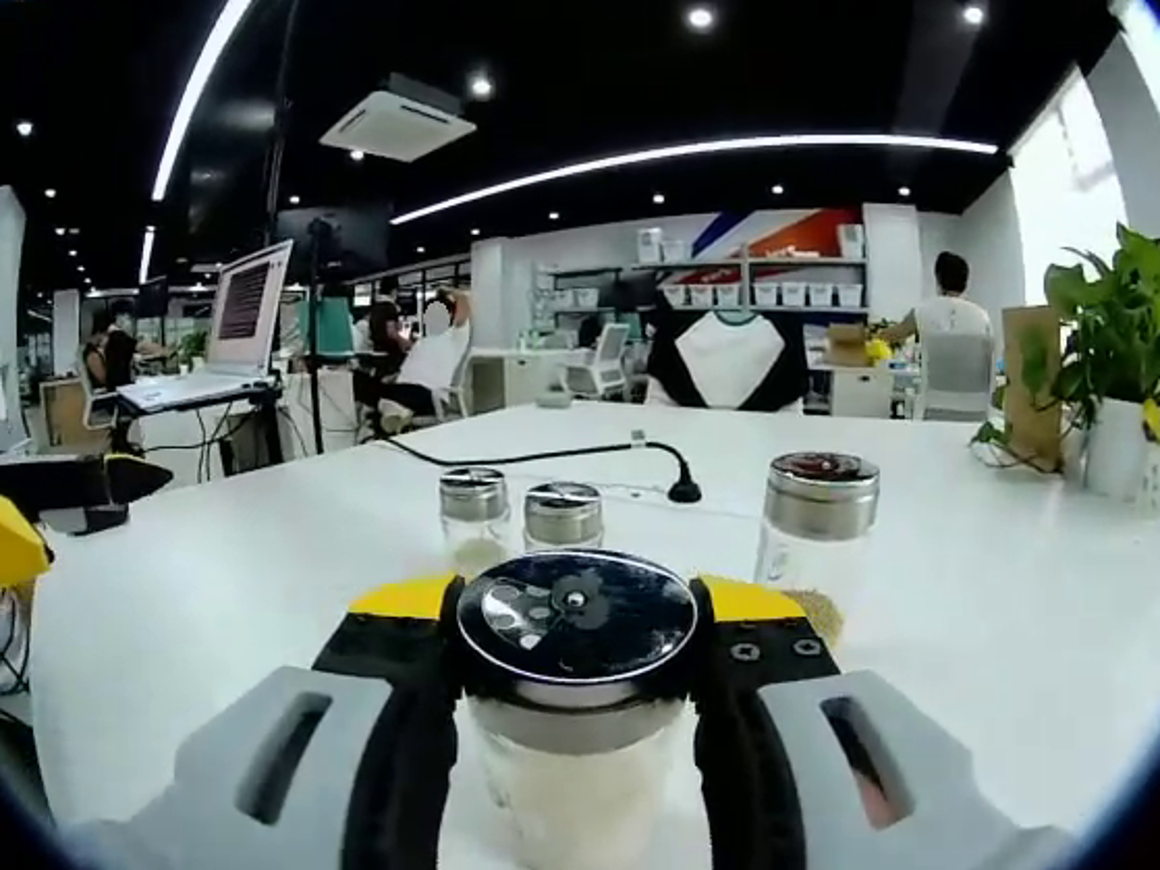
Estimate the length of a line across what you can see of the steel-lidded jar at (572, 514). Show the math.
Real span ~ 4.1 cm
Edge pixels: (525, 518), (599, 513)
Apparent span = sqrt((599 - 525)**2 + (518 - 513)**2) = 74 px
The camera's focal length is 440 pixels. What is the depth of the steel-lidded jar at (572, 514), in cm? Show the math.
Depth = focal length * real span / apparent span = 440 * 4.1 / 74 = 24.4 cm
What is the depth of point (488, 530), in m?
0.26
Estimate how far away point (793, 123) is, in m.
2.98
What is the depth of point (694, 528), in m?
0.38
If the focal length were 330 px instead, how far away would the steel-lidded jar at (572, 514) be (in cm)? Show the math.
Depth = focal length * real span / apparent span = 330 * 4.1 / 74 = 18.3 cm
